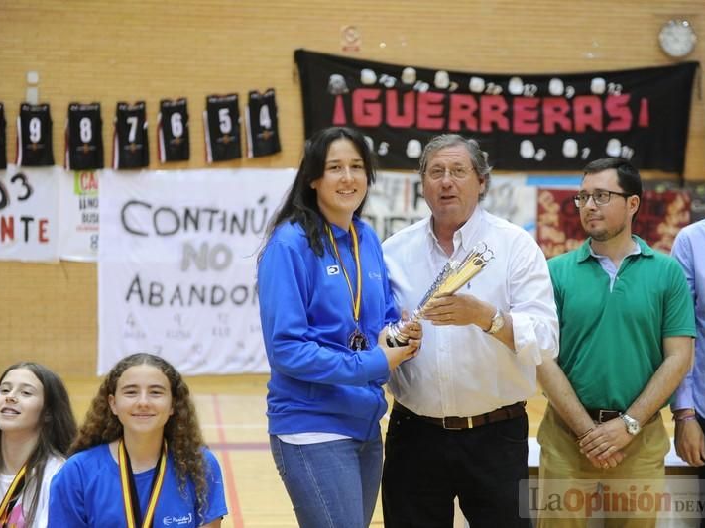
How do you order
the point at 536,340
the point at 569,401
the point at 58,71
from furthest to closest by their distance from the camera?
1. the point at 58,71
2. the point at 569,401
3. the point at 536,340

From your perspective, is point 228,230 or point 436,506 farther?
point 228,230

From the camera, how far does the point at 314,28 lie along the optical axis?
11949 millimetres

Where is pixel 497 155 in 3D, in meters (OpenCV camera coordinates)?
(1.97, -1.49, 12.28)

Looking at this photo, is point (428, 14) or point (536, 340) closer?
point (536, 340)

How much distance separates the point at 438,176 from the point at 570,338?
3.16 ft

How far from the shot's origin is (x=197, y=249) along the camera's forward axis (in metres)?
11.9

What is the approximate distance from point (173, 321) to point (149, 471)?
347 inches

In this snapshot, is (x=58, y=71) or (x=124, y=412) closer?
(x=124, y=412)

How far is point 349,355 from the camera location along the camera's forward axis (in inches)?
109

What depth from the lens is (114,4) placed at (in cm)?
1162

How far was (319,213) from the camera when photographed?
3.00 m

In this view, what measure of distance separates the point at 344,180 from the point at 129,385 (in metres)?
1.07

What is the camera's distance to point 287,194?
10.2ft

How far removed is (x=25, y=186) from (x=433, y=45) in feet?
18.5

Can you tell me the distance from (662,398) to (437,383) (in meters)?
1.01

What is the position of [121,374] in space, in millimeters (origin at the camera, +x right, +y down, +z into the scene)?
(-826, 397, 3249)

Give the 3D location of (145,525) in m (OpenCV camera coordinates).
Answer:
(-0.69, 0.87, 3.02)

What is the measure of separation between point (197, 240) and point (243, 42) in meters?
2.66

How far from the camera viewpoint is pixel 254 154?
11.9 meters

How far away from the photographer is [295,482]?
282cm

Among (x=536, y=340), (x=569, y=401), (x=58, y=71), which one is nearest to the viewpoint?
(x=536, y=340)

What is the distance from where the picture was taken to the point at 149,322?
11.8 metres
